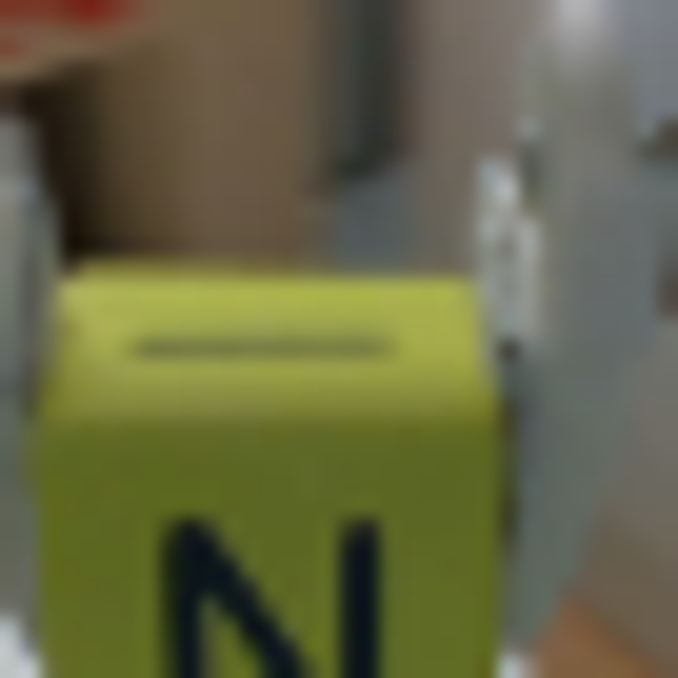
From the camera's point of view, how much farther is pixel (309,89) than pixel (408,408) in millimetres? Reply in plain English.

300 mm behind.

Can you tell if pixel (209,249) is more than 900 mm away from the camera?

No

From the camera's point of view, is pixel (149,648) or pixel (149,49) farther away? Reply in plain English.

Pixel (149,49) is farther.

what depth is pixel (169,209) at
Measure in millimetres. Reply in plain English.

Somewhere near 483 mm.

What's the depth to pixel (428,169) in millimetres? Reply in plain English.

About 604 mm from the camera.

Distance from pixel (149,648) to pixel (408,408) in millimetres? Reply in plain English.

Somewhere around 34 mm.

